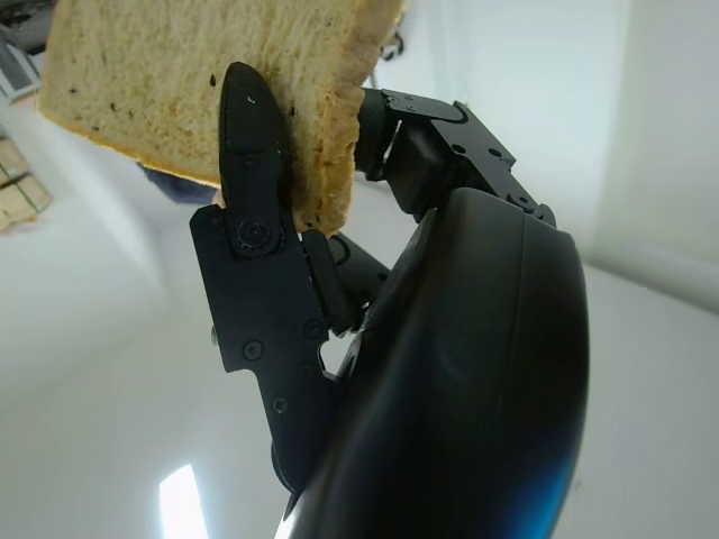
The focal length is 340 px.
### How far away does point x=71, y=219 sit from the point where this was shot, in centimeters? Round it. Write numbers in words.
Two hundred fifty-one centimetres.

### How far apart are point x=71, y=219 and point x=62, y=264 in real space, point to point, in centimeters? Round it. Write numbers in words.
Thirty-six centimetres.

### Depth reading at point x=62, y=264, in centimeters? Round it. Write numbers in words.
Two hundred fifty-seven centimetres.

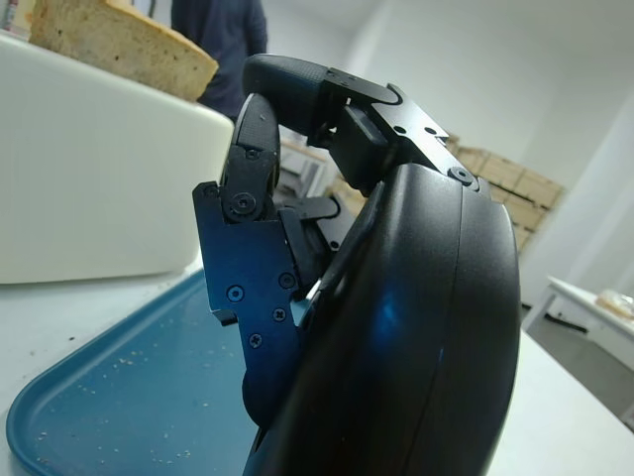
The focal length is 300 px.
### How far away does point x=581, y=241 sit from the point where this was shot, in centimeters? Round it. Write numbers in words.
Three hundred thirteen centimetres.

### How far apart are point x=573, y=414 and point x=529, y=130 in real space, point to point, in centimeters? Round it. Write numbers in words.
Three hundred seventy-two centimetres.

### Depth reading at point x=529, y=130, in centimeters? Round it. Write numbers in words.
Three hundred eighteen centimetres.

